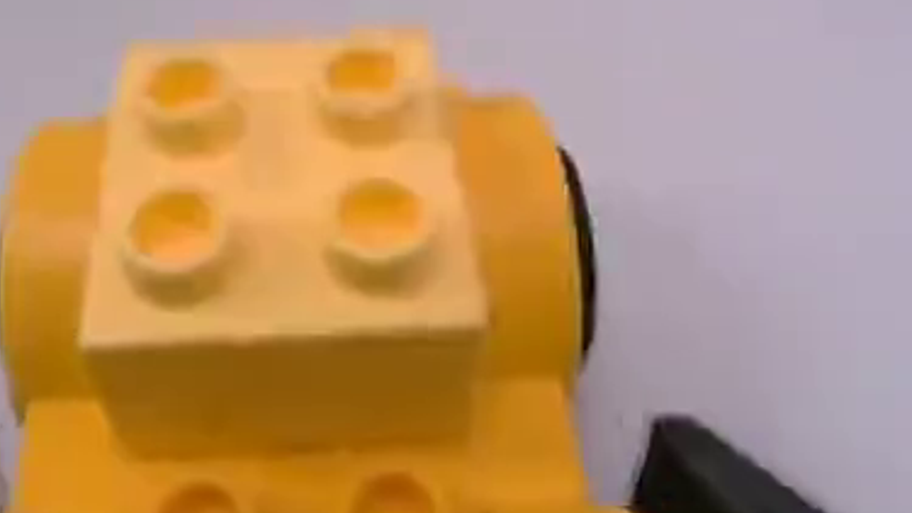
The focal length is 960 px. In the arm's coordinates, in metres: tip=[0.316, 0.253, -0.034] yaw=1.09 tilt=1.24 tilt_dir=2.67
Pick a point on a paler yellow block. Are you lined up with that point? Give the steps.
Paler yellow block: pixel (280, 239)
Where the gripper would land, going straight down: (321, 477)
Gap right in the image ≈ -0.002 m
Gap up in the image ≈ 0.006 m
Image right, in the arm's axes = (cos(yaw), sin(yaw)) = (cos(1.09), sin(1.09)) = (0.462, 0.887)
Image up, in the arm's axes = (-sin(yaw), cos(yaw)) = (-0.887, 0.462)
Move = gap right * image right + gap up * image up = -0.002 * (0.462, 0.887) + 0.006 * (-0.887, 0.462) = (-0.006, 0.001) m
Target = tip + move = (0.316, 0.253) + (-0.006, 0.001) = (0.310, 0.254) m
Distance to move = sqrt((-0.006)^2 + 0.001^2) = 0.006 m
Lined up (within 0.02 m)? 0.006 < 0.02, so yes
